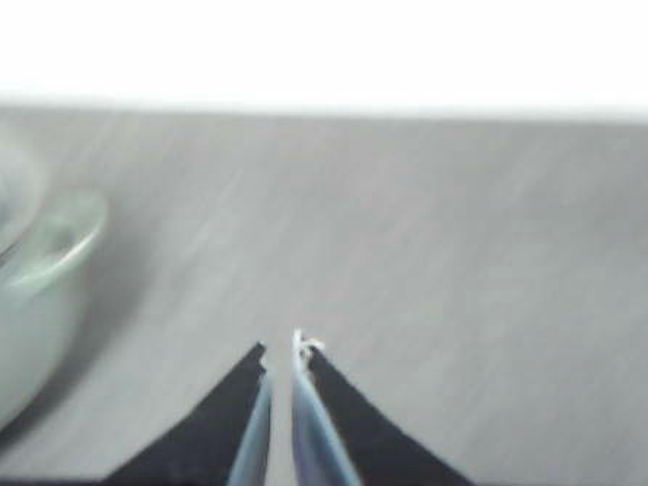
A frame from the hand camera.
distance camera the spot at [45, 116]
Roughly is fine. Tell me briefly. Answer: The spot at [45, 116] lies at roughly 78 centimeters from the camera.
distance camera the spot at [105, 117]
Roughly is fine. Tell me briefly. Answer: The spot at [105, 117] lies at roughly 78 centimeters from the camera.
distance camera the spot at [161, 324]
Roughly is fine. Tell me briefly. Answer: The spot at [161, 324] lies at roughly 53 centimeters from the camera.
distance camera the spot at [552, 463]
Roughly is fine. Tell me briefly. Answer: The spot at [552, 463] lies at roughly 45 centimeters from the camera.
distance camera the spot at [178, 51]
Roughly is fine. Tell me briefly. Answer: The spot at [178, 51] lies at roughly 77 centimeters from the camera.
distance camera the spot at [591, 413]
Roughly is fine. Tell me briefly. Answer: The spot at [591, 413] lies at roughly 48 centimeters from the camera.
